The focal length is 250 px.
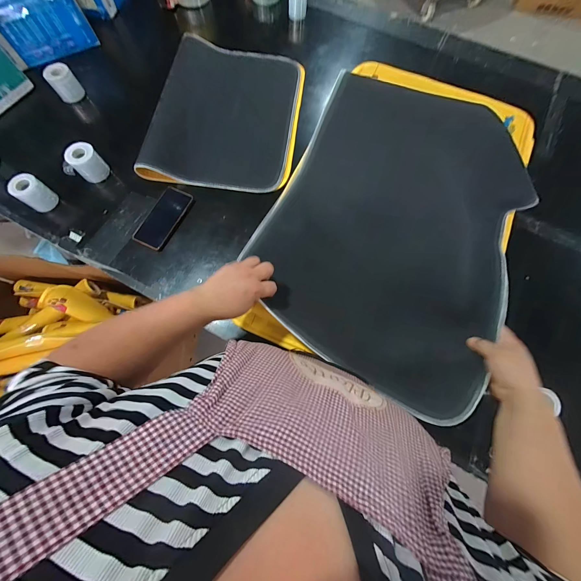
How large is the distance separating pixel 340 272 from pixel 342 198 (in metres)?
0.159

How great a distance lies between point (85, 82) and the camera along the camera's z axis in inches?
35.56

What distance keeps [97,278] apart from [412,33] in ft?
5.165

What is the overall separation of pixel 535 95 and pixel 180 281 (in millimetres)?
1180

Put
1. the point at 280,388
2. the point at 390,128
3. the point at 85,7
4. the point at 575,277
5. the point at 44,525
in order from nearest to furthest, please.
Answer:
the point at 44,525, the point at 280,388, the point at 390,128, the point at 575,277, the point at 85,7

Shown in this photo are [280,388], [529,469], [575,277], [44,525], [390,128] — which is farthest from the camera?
[575,277]

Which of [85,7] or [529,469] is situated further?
[85,7]

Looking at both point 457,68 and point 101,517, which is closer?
point 101,517

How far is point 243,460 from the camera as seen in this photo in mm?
190

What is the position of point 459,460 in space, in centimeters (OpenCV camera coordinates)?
(33.6, 33.8, 50.7)

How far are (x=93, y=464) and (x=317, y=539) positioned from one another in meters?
0.148

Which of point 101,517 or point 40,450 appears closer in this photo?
point 101,517

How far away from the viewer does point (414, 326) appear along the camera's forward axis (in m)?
0.516

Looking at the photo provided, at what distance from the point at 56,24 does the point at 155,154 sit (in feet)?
1.734

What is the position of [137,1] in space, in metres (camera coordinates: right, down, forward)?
(-0.525, -0.992, 0.874)

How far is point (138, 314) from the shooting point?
0.348 m

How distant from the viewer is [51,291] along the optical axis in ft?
2.845

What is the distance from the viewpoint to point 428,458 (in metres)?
0.254

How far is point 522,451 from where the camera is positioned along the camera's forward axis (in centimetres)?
34.8

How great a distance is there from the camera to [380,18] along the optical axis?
35.30 inches

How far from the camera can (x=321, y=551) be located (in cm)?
15.7

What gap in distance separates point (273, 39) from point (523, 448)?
4.463 ft

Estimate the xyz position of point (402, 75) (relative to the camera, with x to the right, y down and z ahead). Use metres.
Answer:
(0.316, -0.609, 0.720)
